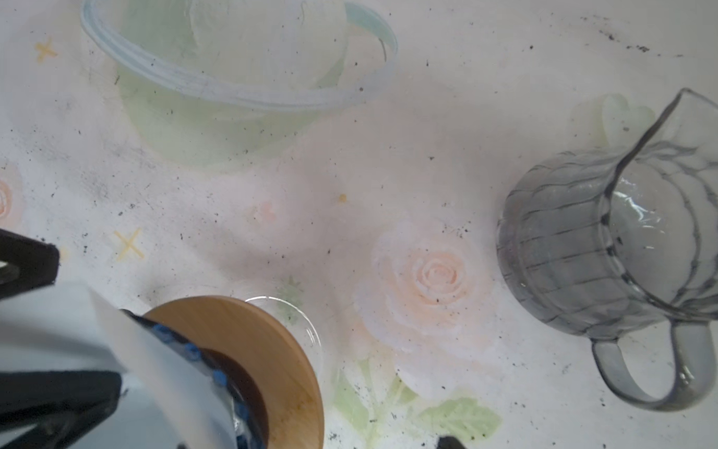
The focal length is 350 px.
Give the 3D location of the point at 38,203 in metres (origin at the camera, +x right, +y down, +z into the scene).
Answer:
(-0.277, -0.017, 0.275)

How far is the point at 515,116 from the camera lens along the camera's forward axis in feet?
0.887

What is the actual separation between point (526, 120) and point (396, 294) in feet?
0.482

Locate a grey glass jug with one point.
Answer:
[652, 250]

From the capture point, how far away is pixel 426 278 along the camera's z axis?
10.07 inches

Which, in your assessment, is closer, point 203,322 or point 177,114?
point 203,322

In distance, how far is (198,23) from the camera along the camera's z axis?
0.292 metres

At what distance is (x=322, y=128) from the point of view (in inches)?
10.81

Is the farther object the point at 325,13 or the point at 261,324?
the point at 325,13

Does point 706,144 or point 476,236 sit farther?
point 476,236

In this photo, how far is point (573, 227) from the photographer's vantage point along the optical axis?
0.611 ft

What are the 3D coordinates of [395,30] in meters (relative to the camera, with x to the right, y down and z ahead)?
(0.025, -0.136, 0.284)

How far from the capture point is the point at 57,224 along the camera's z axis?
27.2 cm

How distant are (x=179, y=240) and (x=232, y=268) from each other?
5.0 centimetres

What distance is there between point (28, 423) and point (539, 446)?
0.901 ft

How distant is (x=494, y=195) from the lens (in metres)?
0.263

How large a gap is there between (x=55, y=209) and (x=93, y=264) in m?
0.060

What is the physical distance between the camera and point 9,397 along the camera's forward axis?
6.6cm
